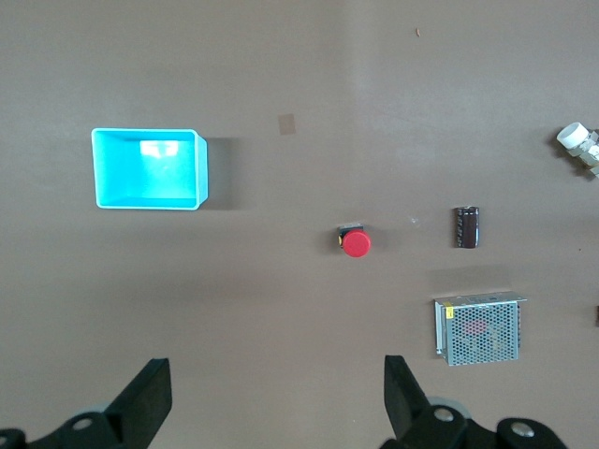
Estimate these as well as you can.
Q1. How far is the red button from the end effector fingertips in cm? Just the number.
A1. 35.1

